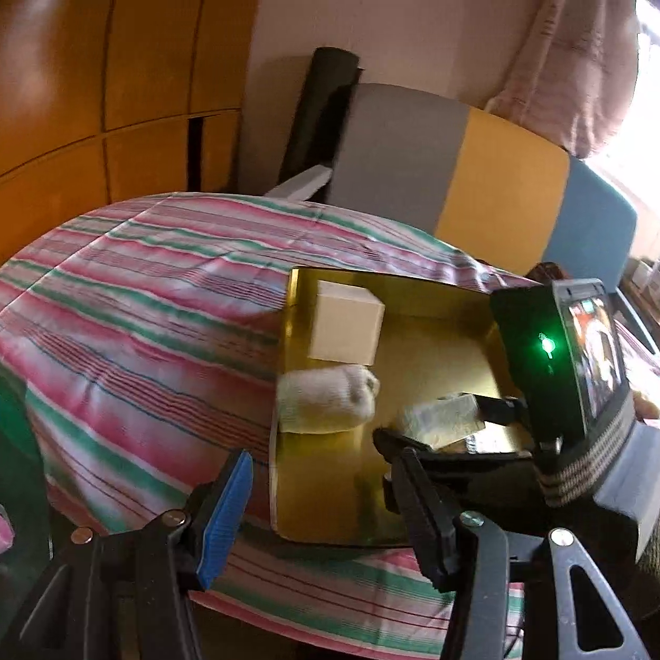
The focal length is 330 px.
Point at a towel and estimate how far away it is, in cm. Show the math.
Position in the image: (322, 398)
Edge pixels: (324, 367), (332, 433)
Size in pixels = √((332 - 324)² + (433 - 367)²) = 66 px
Actual size ≈ 4.9 cm
Depth = focal length · actual size / size in pixels = 330 · 4.9 / 66 = 24.5 cm
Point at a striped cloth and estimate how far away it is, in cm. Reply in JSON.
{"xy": [143, 316], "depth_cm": 31.8}
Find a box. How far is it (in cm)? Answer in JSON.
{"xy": [343, 329], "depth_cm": 24.5}
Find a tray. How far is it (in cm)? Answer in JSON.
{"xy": [328, 475], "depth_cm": 23.1}
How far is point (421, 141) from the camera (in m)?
0.789
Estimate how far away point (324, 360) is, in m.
0.281
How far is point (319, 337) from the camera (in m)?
0.247
